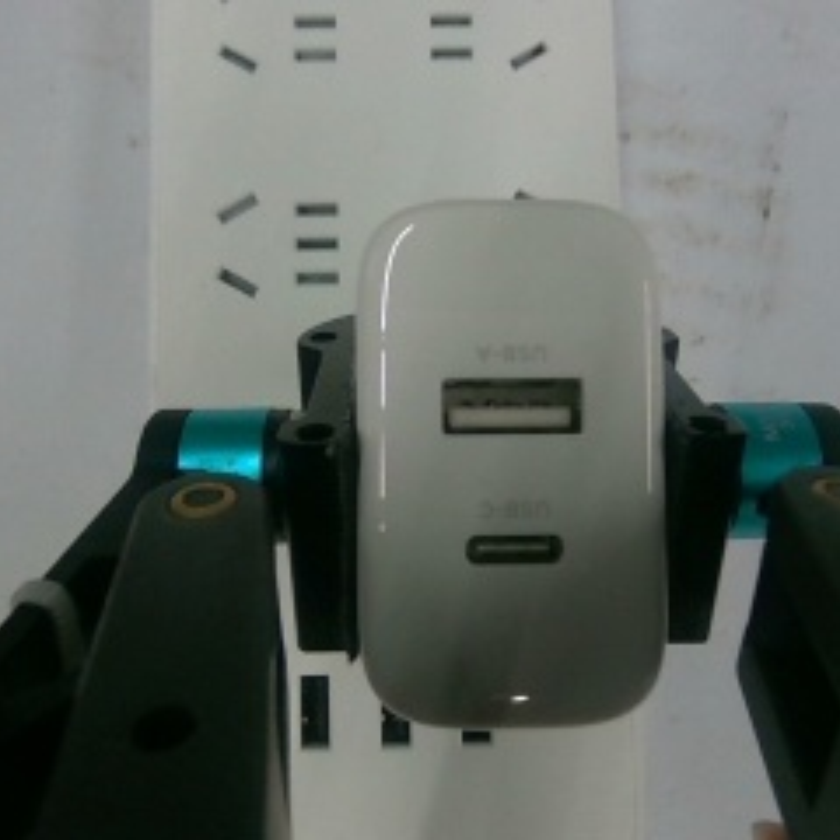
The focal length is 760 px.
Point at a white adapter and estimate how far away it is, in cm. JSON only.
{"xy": [509, 334], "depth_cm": 9.2}
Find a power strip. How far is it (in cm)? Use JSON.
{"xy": [344, 110], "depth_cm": 13.8}
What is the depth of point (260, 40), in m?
0.139
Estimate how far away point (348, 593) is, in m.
0.093
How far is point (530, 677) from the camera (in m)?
0.089
